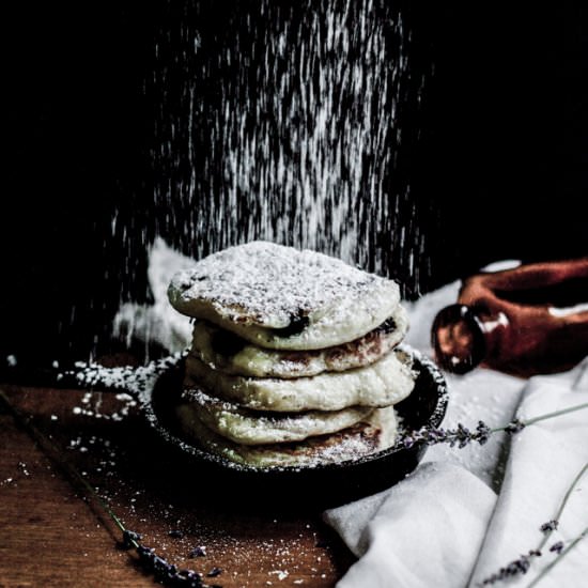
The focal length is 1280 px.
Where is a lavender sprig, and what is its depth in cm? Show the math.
Position in the image: (513, 568)
Edges: (482, 585), (540, 552)
Size in the image = sqrt((540 - 482)^2 + (585 - 552)^2) = 67 px
Physical size: about 2.6 cm
Distance from the camera = focal length * physical size / size in the image = 1280 * 2.6 / 67 = 49.7 cm
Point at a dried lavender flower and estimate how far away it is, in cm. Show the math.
Position in the image: (448, 435)
Edges: (401, 438), (492, 432)
Size in the image = sqrt((492 - 401)^2 + (438 - 432)^2) = 91 px
Physical size: about 3.9 cm
Distance from the camera = focal length * physical size / size in the image = 1280 * 3.9 / 91 = 54.9 cm
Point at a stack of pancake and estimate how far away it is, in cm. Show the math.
Position in the image: (290, 357)
Edges: (168, 293), (392, 406)
Size in the image = sqrt((392 - 168)^2 + (406 - 293)^2) = 251 px
Physical size: about 10.9 cm
Distance from the camera = focal length * physical size / size in the image = 1280 * 10.9 / 251 = 55.6 cm
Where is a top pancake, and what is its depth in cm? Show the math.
Position in the image: (283, 296)
Edges: (170, 285), (395, 307)
Size in the image = sqrt((395 - 170)^2 + (307 - 285)^2) = 226 px
Physical size: about 9.9 cm
Distance from the camera = focal length * physical size / size in the image = 1280 * 9.9 / 226 = 56.1 cm
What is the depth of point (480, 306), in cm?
73.6
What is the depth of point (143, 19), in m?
0.726
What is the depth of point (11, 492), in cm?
57.5
